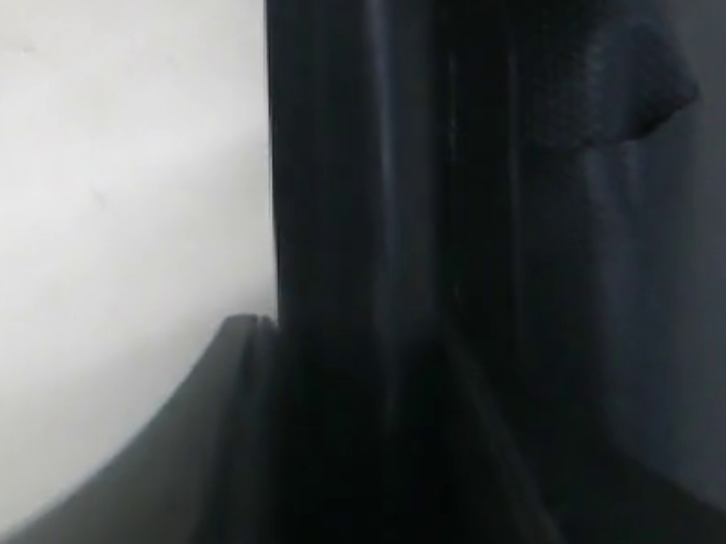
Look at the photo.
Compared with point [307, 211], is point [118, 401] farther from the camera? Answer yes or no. Yes.
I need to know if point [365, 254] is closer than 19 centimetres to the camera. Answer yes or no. Yes.
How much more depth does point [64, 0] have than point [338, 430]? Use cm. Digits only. 19.0
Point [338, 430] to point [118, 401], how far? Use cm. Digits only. 21.7
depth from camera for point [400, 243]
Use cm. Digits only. 10.4
